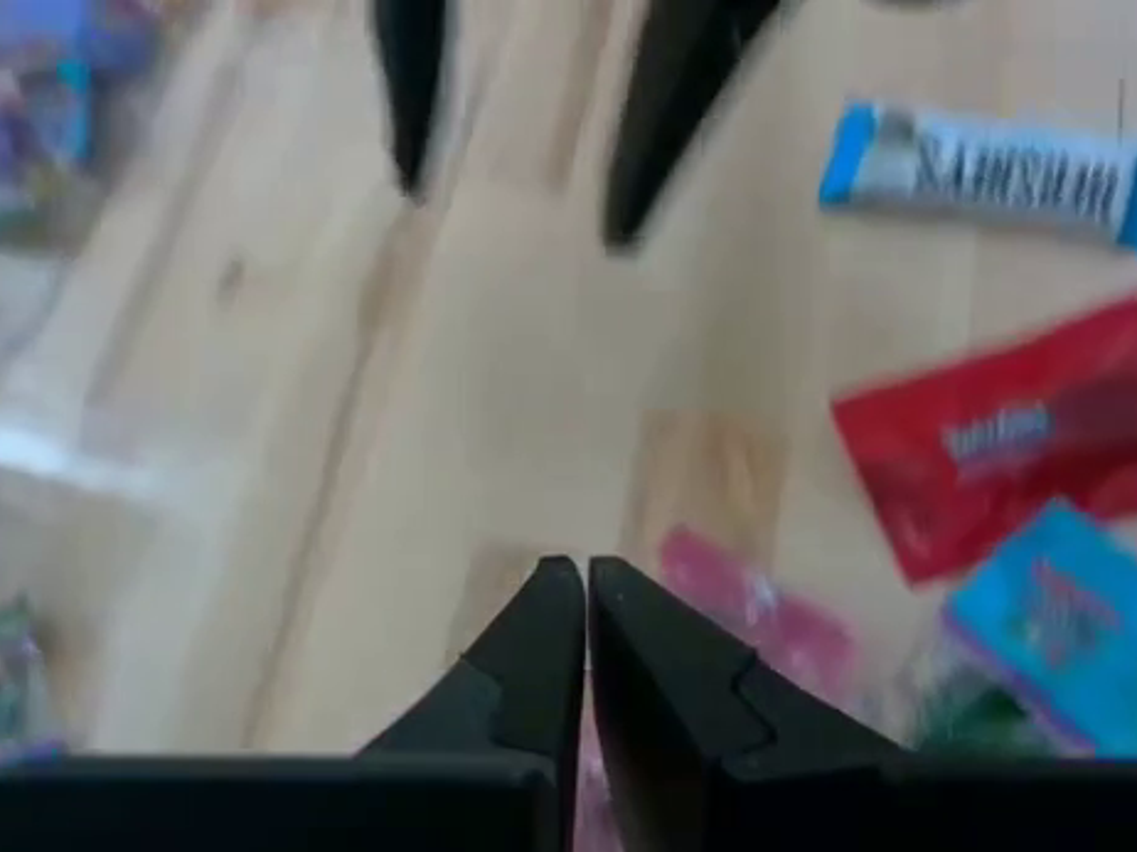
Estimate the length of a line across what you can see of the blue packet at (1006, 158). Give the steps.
Real size: about 2.8 cm
Edges: (998, 217), (1011, 124)
Size in the image = sqrt((1011 - 998)^2 + (217 - 124)^2) = 94 px
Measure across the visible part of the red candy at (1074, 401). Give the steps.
Real size: about 5.0 cm
Edges: (1050, 333), (1115, 516)
Size in the image = sqrt((1115 - 1050)^2 + (516 - 333)^2) = 194 px
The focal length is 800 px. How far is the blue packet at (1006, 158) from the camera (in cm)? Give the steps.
Depth = focal length * real size / size in the image = 800 * 2.8 / 94 = 23.8 cm
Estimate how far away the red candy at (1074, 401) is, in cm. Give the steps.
Depth = focal length * real size / size in the image = 800 * 5.0 / 194 = 20.6 cm
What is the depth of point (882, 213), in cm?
24.4
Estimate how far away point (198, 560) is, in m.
0.271
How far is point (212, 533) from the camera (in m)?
0.273
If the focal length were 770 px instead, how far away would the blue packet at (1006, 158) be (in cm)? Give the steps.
Depth = focal length * real size / size in the image = 770 * 2.8 / 94 = 22.9 cm
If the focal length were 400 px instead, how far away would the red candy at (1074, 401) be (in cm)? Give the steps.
Depth = focal length * real size / size in the image = 400 * 5.0 / 194 = 10.3 cm
